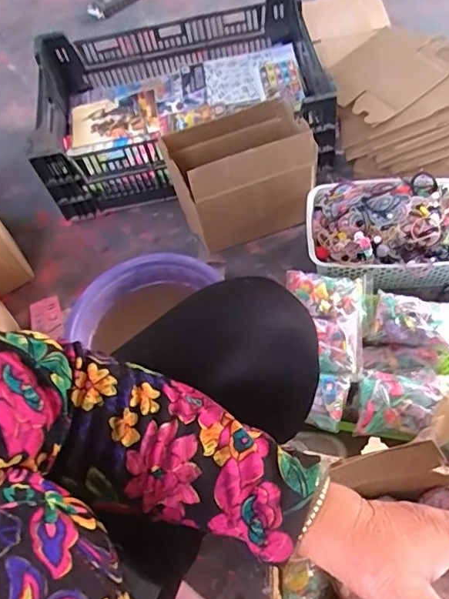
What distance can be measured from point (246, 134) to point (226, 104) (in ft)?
0.863

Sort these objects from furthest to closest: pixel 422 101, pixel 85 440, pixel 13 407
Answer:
1. pixel 422 101
2. pixel 85 440
3. pixel 13 407

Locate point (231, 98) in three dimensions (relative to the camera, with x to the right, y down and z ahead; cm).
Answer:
(1.9, -45.8, 117.6)

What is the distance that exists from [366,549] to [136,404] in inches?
6.75

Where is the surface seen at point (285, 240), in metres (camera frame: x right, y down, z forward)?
(0.127, -0.119, 1.020)

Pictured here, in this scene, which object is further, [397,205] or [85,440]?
[397,205]

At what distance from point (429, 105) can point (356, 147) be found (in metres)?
0.158

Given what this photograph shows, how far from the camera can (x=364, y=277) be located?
2.656 ft

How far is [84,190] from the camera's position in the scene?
1.078 metres

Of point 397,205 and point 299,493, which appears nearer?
point 299,493

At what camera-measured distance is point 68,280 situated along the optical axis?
41.82 inches

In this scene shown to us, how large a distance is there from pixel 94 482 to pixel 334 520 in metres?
0.158

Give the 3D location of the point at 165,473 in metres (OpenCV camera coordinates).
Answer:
(-0.038, 0.113, 0.311)

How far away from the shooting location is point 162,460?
312 mm

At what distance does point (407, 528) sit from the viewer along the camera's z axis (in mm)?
280

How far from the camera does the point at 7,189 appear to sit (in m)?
1.271

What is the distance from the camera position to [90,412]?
322 millimetres

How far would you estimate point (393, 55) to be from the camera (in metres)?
1.120

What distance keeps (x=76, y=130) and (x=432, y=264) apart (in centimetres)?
85.3

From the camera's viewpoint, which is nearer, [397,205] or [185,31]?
[397,205]

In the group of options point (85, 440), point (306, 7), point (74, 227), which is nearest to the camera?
point (85, 440)

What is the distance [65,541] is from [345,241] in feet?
2.350

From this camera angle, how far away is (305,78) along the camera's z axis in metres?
1.132
